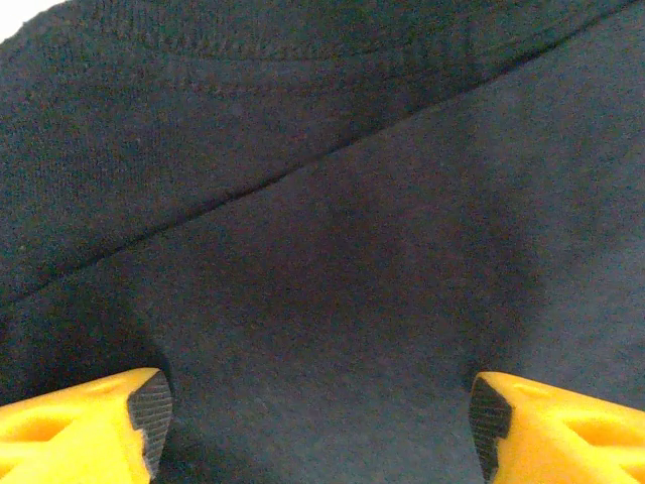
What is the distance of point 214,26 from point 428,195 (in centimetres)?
6.0

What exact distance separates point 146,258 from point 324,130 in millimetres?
51

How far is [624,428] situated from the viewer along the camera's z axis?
6.8 cm

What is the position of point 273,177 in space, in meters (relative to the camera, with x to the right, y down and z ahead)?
(-0.010, -0.016, 0.093)

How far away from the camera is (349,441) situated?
10.2 centimetres

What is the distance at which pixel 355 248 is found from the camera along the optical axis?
0.310ft

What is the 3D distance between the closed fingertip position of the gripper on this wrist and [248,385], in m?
0.017

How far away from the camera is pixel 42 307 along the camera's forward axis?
0.296 ft

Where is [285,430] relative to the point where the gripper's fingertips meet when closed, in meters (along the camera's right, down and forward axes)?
(-0.008, 0.012, 0.005)

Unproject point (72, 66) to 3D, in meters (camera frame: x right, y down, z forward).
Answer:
(-0.050, -0.036, 0.080)

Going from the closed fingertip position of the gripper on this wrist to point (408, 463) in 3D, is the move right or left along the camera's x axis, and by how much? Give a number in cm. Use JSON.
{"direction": "right", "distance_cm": 2.4}

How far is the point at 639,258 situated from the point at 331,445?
9.1 centimetres

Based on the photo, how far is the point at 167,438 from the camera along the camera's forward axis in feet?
0.325

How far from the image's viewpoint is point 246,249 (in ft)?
0.303

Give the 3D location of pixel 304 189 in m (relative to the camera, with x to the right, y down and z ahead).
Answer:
(-0.003, -0.013, 0.092)

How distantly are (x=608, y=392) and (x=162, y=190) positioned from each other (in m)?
0.121

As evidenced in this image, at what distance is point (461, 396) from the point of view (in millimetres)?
103

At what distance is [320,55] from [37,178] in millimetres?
68

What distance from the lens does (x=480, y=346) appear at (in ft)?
0.335

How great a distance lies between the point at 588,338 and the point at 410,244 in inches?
2.08

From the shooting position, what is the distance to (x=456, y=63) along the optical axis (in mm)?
94
